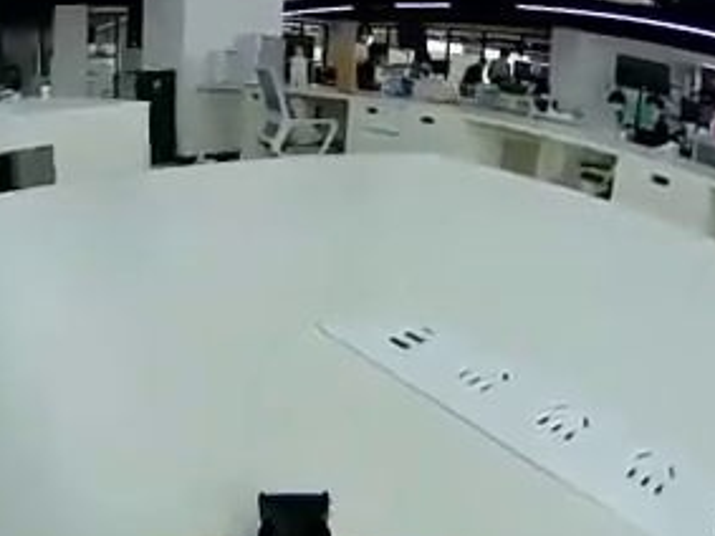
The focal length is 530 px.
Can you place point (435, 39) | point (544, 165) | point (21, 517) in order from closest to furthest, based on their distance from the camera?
point (21, 517), point (544, 165), point (435, 39)

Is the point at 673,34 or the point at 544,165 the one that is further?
the point at 673,34

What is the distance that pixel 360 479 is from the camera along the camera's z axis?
16.2cm

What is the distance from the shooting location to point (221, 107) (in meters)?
4.534

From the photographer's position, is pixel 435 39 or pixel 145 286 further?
pixel 435 39

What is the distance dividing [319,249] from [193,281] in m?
0.102

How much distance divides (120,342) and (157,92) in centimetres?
481.6

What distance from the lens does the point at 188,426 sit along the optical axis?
0.586 ft

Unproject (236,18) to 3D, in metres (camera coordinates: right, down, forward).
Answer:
(-1.042, -2.309, 4.432)

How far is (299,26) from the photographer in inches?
216.46

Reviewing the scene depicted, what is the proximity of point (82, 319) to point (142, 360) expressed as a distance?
2.31 inches

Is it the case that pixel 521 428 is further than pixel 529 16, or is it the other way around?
pixel 529 16

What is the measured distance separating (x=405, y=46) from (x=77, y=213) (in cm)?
546.4

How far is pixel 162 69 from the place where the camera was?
4499 mm

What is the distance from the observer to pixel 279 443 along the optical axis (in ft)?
0.573

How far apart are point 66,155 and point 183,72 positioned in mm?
2891

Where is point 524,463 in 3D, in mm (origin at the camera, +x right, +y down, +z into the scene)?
(60, 67, 173)

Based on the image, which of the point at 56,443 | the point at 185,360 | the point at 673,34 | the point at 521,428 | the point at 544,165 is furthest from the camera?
the point at 673,34

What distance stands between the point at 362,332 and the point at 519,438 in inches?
3.85

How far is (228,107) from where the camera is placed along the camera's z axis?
14.982ft

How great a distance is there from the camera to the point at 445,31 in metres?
5.274

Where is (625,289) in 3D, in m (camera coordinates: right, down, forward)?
(0.198, 0.011, 0.359)

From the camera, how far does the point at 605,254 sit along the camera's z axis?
17.46 inches
